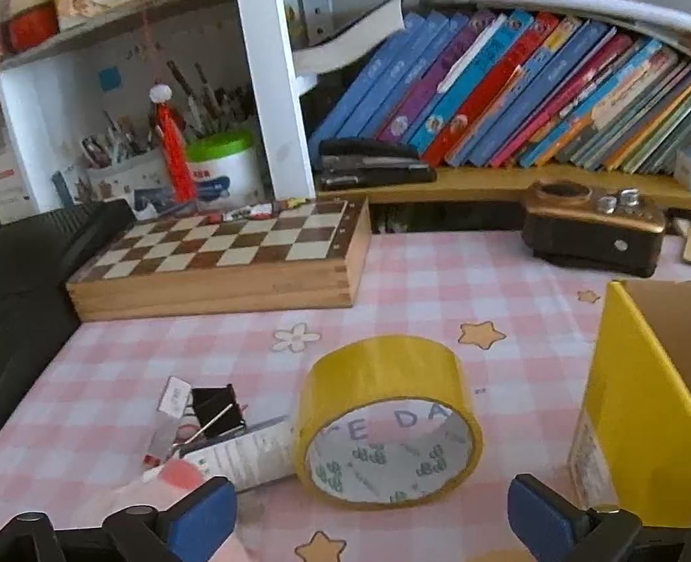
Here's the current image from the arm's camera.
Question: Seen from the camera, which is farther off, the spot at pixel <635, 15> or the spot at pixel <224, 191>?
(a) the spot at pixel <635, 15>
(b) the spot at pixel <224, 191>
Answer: b

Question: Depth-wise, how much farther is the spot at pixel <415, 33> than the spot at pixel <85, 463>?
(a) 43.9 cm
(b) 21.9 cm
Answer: b

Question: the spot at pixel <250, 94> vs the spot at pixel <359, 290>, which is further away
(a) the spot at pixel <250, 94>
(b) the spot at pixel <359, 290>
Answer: a

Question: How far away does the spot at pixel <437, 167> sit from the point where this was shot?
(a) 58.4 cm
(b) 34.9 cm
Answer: a

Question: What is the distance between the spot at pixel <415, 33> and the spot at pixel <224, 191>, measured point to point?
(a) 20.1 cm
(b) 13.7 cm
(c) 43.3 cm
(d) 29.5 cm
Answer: d

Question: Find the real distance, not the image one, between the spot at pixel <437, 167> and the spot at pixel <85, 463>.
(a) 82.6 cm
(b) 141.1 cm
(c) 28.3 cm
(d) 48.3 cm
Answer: d

